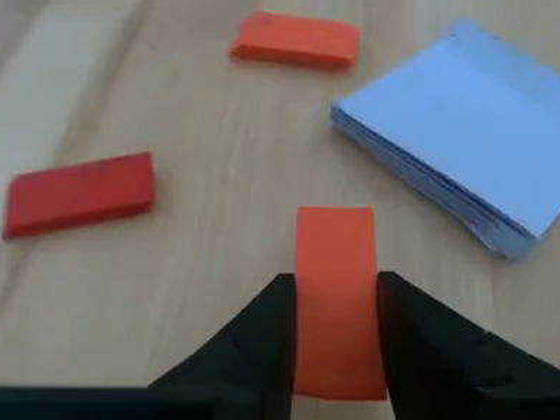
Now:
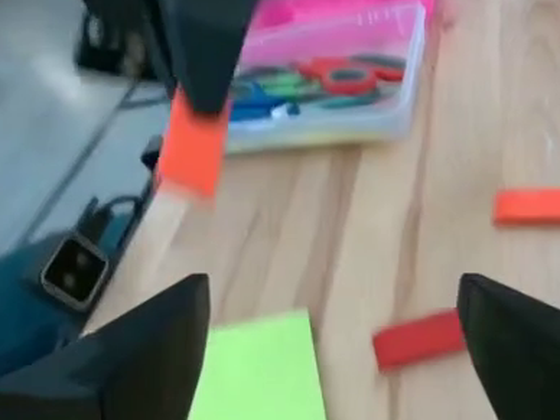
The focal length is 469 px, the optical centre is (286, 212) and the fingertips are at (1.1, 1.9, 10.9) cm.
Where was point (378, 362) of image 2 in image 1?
[5, 224]
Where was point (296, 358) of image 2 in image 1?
out of view
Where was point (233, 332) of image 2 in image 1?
out of view
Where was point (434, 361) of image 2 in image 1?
[94, 227]
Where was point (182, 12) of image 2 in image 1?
out of view
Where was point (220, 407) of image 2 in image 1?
out of view
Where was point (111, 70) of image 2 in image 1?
out of view
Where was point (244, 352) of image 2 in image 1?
out of view
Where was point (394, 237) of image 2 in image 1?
[95, 52]
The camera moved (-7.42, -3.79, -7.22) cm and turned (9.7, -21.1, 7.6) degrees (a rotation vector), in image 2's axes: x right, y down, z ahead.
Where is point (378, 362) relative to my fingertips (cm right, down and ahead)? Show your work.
Match in image 1: (5, 224)
Lens distortion: small
Without the rotation = (5, 224) rotated by (-9.7, 21.1, -7.6) degrees = (209, 321)
Parallax in x = 209 - 378 = -169 px
Pixels from centre = 209 - 286 = -77 px
Depth = (focal length * move right - pixels from centre * move ahead) / parallax = (469 * (-7.42) - (-77) * (-7.22)) / (-169) = (-3479.98 - 555.94) / (-169) = -4035.92 / (-169) = 23.9 cm
Right of the camera = (x - centre x) * depth / focal length = (378 - 286) * 23.9 / 469 = 4.7 cm
Down from the camera = (y - centre y) * depth / focal length = (362 - 212) * 23.9 / 469 = 7.6 cm
Offset = (right, down, depth) - fingertips = (4.7, 7.6, 23.9) - (1.1, 1.9, 10.9) = (3.6, 5.7, 13.0) cm
Between the fingers? no
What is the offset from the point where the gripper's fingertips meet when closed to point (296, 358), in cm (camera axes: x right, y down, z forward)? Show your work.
Match in image 1: out of view, so can't triangulate
Estimated depth ≈ 25.0 cm
Right of the camera = (x - centre x) * depth / focal length = (296 - 286) * 25.0 / 469 = 0.5 cm
Down from the camera = (y - centre y) * depth / focal length = (358 - 212) * 25.0 / 469 = 7.8 cm
Offset = (right, down, depth) - fingertips = (0.5, 7.8, 25.0) - (1.1, 1.9, 10.9) = (-0.6, 5.9, 14.1) cm
Between the fingers? no
